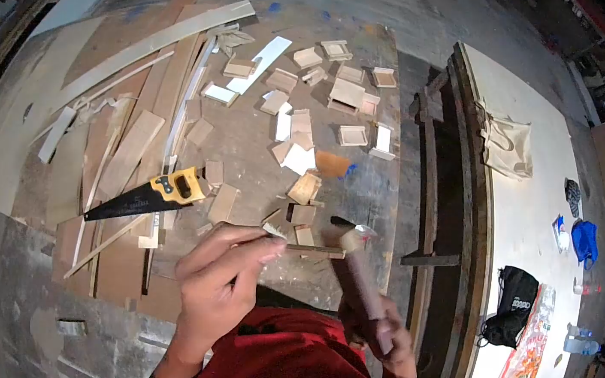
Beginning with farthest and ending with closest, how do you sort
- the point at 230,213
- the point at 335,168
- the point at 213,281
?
1. the point at 335,168
2. the point at 230,213
3. the point at 213,281

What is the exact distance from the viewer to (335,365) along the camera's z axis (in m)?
0.319

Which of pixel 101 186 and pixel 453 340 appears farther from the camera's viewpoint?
pixel 453 340

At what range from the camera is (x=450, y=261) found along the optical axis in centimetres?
107.7

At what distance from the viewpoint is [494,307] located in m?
0.752

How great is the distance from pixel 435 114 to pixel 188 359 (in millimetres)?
1722

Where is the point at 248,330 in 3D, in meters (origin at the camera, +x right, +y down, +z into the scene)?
(-0.095, 0.252, 0.420)

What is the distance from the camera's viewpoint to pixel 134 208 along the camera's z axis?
605mm

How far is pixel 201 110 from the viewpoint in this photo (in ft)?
2.541

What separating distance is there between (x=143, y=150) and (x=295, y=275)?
1.820ft

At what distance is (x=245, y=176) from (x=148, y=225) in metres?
0.306

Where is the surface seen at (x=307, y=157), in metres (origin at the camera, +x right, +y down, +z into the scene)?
(0.016, -0.092, 0.764)

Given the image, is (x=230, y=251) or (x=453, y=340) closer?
(x=230, y=251)

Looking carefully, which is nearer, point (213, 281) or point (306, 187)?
point (213, 281)

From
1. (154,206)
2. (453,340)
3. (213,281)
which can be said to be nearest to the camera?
(213,281)

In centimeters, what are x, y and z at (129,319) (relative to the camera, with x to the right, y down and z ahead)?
(-97.1, 71.2, 112.0)

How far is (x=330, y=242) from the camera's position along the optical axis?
74.5 cm

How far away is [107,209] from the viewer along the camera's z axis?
1.978 feet

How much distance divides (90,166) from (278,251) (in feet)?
2.551

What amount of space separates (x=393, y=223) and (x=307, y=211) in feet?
0.870

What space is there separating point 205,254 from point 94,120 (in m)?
0.832

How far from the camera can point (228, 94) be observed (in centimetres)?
78.8

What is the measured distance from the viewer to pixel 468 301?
869 mm
